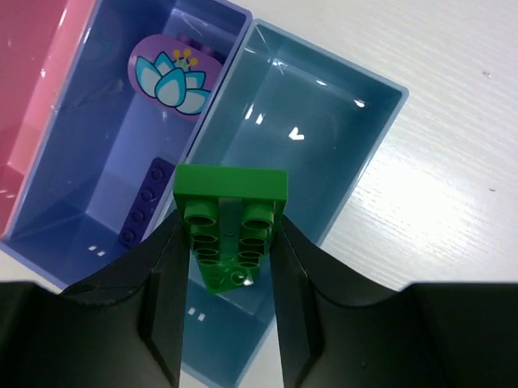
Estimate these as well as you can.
Input: can u tell if the dark purple brick seen at <143, 202> is left or right of gripper
Answer in a sentence.
Output: That's left.
Input: can u tell if the blue tray seen at <313, 146> is left or right of gripper
Answer in a sentence.
Output: That's right.
Input: can u tell if the narrow pink tray seen at <16, 62> is left or right of gripper
Answer in a sentence.
Output: That's left.
Input: can u tell if the periwinkle tray seen at <99, 146> is left or right of gripper
Answer in a sentence.
Output: That's left.
Input: What's the distance from the claw tips to the green brick seen at <231, 220> in cm? Tell me briefly.
Output: About 3.5 centimetres from the green brick seen at <231, 220>.
